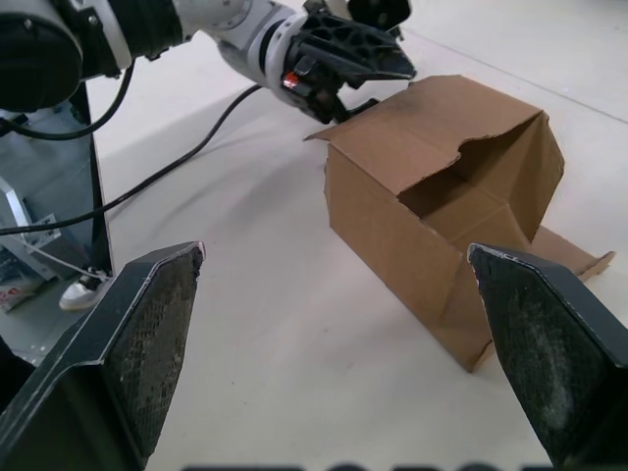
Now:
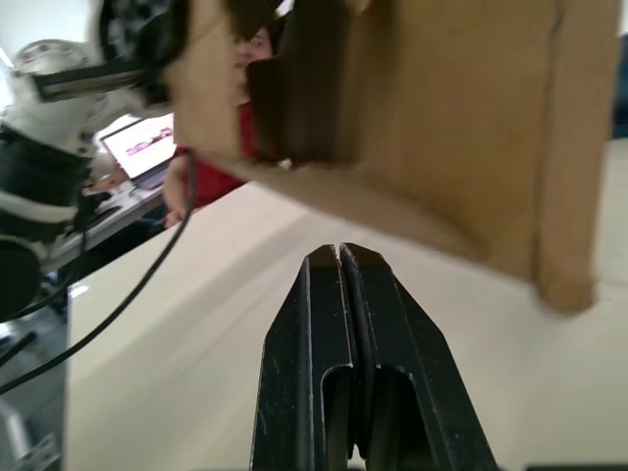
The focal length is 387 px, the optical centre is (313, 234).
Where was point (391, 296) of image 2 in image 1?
on the gripper
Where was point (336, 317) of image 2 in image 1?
on the gripper
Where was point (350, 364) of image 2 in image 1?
on the gripper
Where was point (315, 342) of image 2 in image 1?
on the gripper
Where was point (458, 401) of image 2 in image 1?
on the gripper
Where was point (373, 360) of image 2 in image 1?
on the gripper
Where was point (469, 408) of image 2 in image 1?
on the gripper
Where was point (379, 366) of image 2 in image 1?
on the gripper
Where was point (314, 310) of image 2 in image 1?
on the gripper
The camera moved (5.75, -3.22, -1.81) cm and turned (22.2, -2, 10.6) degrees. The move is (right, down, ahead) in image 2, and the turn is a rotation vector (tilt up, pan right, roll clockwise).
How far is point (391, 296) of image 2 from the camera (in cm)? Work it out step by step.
Match in image 1: it moves with the camera, so can't triangulate
Depth ~ 7.0 cm
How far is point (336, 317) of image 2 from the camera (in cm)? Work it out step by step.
Match in image 1: it moves with the camera, so can't triangulate
Depth ~ 6.6 cm
